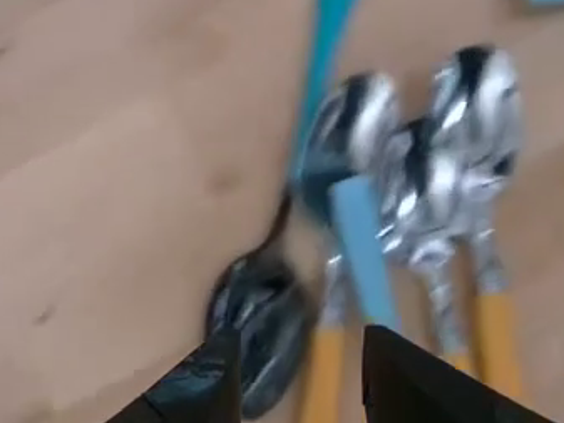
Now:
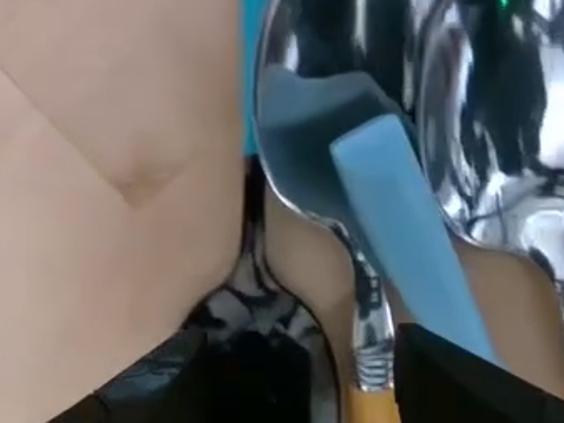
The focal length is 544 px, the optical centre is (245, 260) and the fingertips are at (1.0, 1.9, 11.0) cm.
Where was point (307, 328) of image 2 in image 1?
[293, 288]
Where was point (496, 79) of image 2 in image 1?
[415, 172]
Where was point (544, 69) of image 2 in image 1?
[440, 172]
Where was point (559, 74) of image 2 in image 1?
[444, 172]
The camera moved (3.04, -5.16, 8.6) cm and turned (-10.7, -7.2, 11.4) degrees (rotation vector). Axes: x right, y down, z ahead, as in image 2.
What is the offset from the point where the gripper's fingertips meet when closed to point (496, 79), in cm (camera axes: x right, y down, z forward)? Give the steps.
Same point in image 1: (415, 172)
Lens distortion: small
With the camera's turn undone = (415, 172) rotated by (10.7, 7.2, -11.4) degrees = (471, 13)
Parallax in y = 13 - 79 = -66 px
Pixels from centre = 13 - 260 = -247 px
Depth = (focal length × move down - pixels from centre × move ahead) / parallax = (544 × (-5.16) - (-247) × 8.6) / (-66) = (-2807.04 - (-2124.2)) / (-66) = -682.84 / (-66) = 10.3 cm
Right of the camera = (x - centre x) × depth / focal length = (496 - 245) × 10.3 / 544 = 4.8 cm
Down from the camera = (y - centre y) × depth / focal length = (79 - 260) × 10.3 / 544 = -3.4 cm
Offset = (right, down, depth) - fingertips = (4.8, -3.4, 10.3) - (1.0, 1.9, 11.0) = (3.8, -5.3, -0.7) cm
Is that point where the fingertips would close? no
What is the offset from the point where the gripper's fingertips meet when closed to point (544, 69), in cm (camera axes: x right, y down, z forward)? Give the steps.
Same point in image 1: (440, 172)
Lens distortion: small
With the camera's turn undone = (440, 172) rotated by (10.7, 7.2, -11.4) degrees = (500, 6)
Parallax in y = 6 - 69 = -63 px
Pixels from centre = 6 - 260 = -254 px
Depth = (focal length × move down - pixels from centre × move ahead) / parallax = (544 × (-5.16) - (-254) × 8.6) / (-63) = (-2807.04 - (-2184.4)) / (-63) = -622.64 / (-63) = 9.9 cm
Right of the camera = (x - centre x) × depth / focal length = (544 - 245) × 9.9 / 544 = 5.4 cm
Down from the camera = (y - centre y) × depth / focal length = (69 - 260) × 9.9 / 544 = -3.5 cm
Offset = (right, down, depth) - fingertips = (5.4, -3.5, 9.9) - (1.0, 1.9, 11.0) = (4.4, -5.4, -1.1) cm
Is that point where the fingertips would close? no
